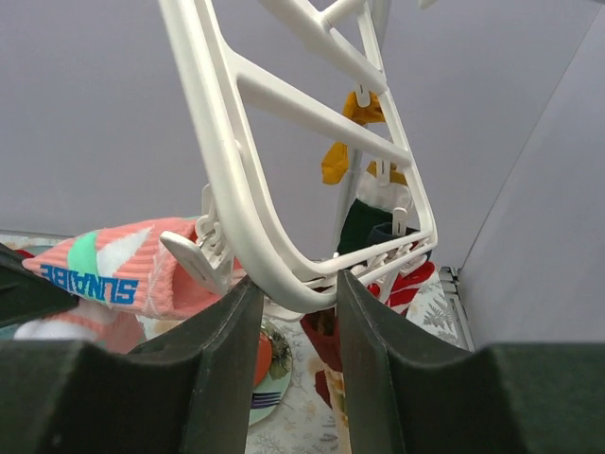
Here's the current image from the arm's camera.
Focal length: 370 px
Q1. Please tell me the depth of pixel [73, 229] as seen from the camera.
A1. 77.3 cm

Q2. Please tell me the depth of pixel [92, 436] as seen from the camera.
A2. 3.5 cm

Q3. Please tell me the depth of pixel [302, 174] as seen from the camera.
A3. 66.2 cm

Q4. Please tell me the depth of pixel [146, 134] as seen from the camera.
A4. 62.9 cm

